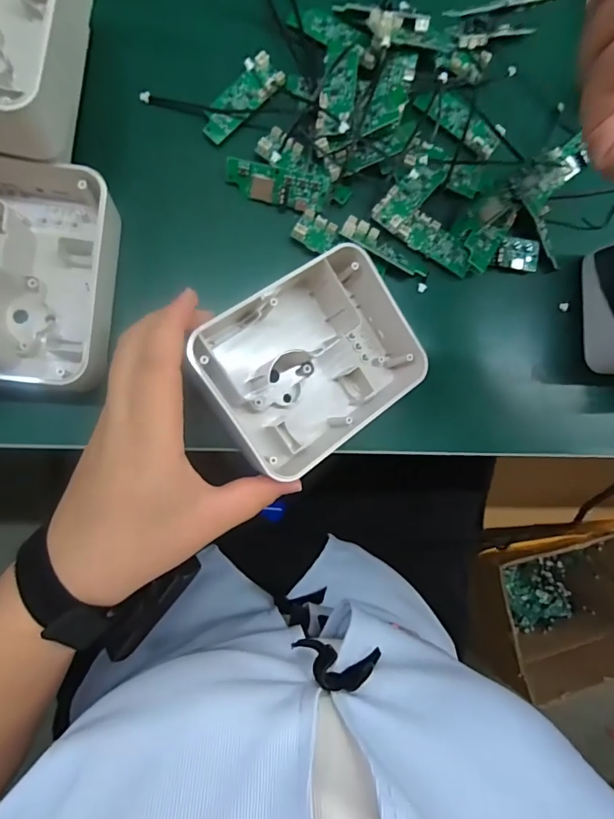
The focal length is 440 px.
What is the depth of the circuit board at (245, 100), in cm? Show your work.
Edge pixels: (203, 133), (274, 68)
Real size ≈ 6.7 cm
Size in pixels = √((274 − 203)² + (133 − 68)²) = 96 px
Distance = focal length × real size ÷ size in pixels = 440 × 6.7 ÷ 96 = 30.7 cm
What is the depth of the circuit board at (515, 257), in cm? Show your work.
Edge pixels: (496, 256), (539, 256)
Real size ≈ 3.2 cm
Size in pixels = 539 − 496 = 43 px
Distance = focal length × real size ÷ size in pixels = 440 × 3.2 ÷ 43 = 32.7 cm
